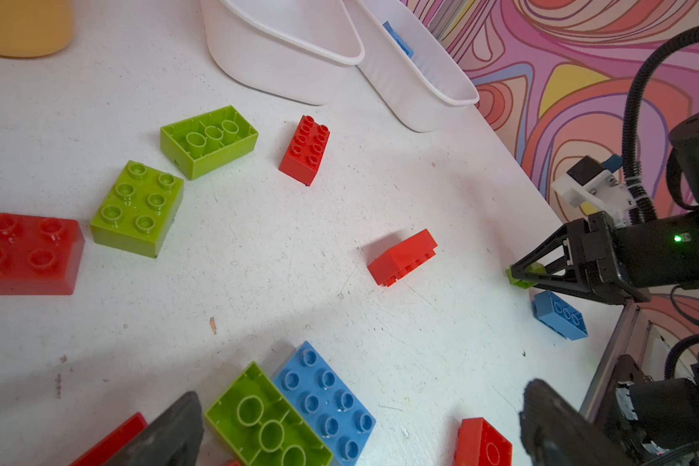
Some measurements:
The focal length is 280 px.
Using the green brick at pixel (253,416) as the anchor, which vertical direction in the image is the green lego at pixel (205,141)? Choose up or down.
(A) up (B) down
A
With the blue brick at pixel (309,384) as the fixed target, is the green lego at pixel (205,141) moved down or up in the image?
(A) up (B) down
B
